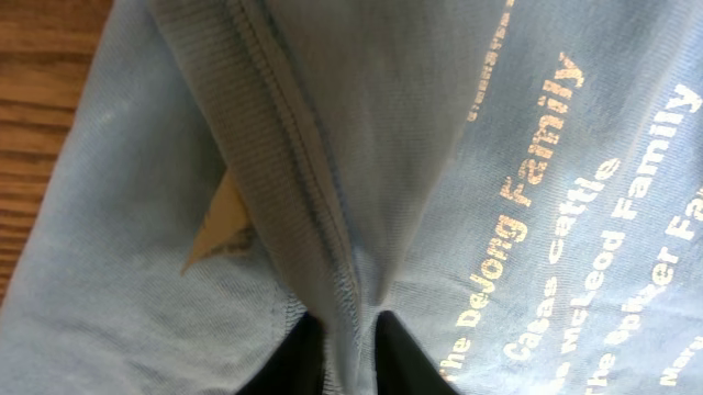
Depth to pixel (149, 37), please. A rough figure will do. 8 centimeters.
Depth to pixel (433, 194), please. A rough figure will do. 10 centimeters.
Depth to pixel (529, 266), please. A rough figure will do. 11 centimeters.
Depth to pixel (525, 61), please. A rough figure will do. 8 centimeters.
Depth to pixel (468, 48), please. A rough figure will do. 8 centimeters.
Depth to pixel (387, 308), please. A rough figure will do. 11 centimeters.
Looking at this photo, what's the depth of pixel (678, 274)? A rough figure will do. 11 centimeters.
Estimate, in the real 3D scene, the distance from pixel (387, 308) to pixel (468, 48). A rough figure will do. 8 centimeters.
